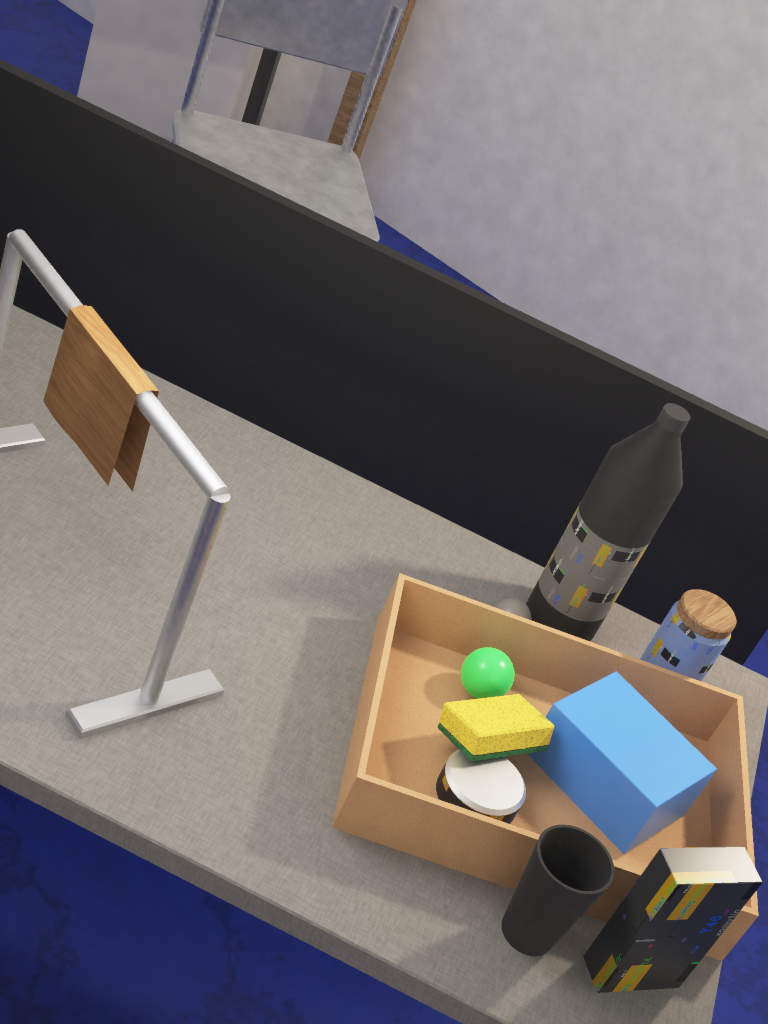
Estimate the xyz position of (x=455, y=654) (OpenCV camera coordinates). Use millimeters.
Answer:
(78, 156, 1680)

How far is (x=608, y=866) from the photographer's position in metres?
1.370

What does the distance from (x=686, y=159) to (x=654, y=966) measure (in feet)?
9.078

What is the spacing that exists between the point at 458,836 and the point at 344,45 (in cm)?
239.0

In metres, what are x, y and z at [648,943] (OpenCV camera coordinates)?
(0.234, 0.382, 1.359)

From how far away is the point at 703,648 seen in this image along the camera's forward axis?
164.2 cm

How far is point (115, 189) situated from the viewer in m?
2.020

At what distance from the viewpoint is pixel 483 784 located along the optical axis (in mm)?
1497

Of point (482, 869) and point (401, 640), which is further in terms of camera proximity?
point (401, 640)

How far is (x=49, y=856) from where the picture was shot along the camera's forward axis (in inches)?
94.75

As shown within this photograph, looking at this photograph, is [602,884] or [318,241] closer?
[602,884]

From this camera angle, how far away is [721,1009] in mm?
2622

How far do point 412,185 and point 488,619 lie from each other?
281.6 centimetres

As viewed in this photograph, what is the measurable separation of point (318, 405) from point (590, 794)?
75.8 centimetres

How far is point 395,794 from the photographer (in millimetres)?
1405

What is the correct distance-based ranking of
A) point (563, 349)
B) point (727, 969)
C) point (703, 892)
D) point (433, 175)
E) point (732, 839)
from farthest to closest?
point (433, 175) → point (727, 969) → point (563, 349) → point (732, 839) → point (703, 892)

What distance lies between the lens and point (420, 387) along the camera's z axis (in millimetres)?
2032
